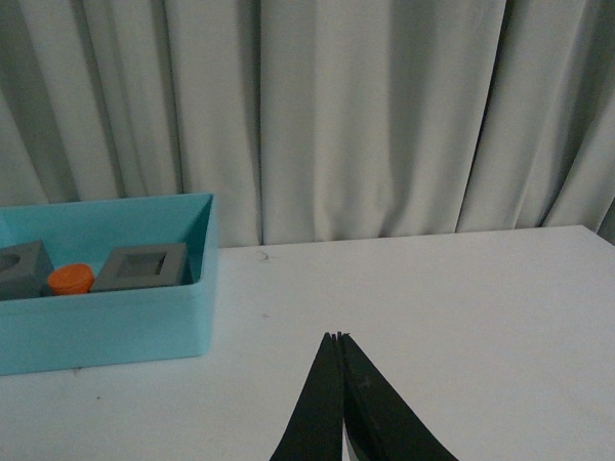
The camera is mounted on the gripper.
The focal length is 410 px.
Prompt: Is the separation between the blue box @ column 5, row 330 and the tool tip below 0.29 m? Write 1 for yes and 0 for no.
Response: 0

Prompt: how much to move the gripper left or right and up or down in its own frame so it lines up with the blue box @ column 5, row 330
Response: left: 0.283 m and down: 0.195 m

